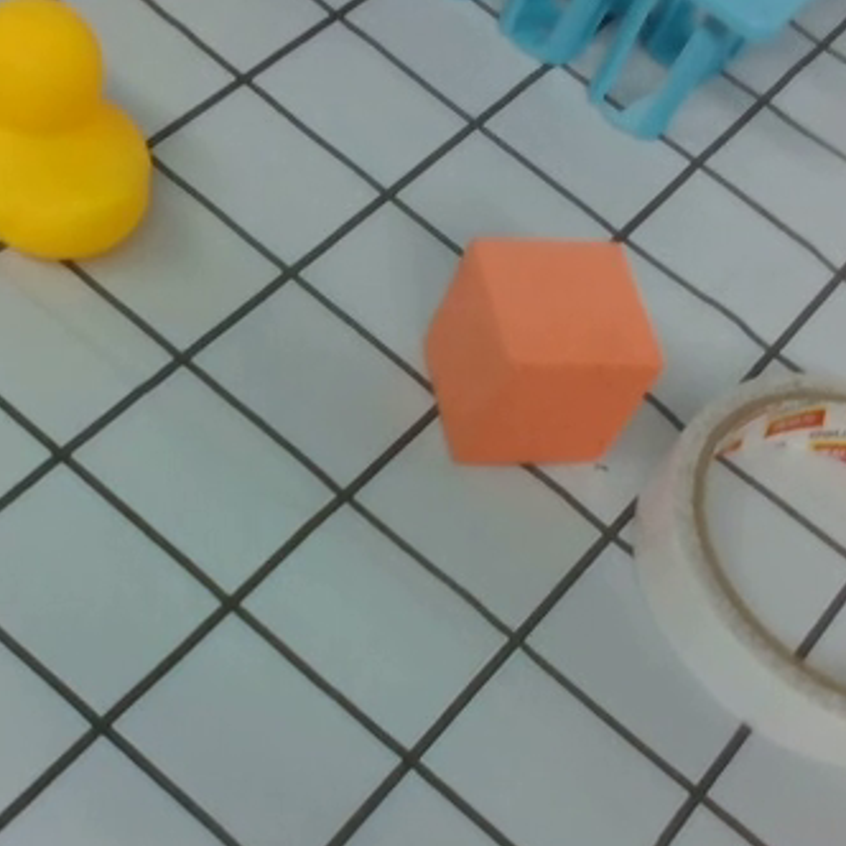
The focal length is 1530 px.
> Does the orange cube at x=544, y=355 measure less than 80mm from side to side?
Yes
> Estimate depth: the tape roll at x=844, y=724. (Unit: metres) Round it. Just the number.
0.32
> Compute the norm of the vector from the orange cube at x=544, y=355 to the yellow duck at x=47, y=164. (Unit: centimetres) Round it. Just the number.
12
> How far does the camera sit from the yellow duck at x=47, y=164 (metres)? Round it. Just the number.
0.34
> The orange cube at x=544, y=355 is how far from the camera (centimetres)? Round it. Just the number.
32
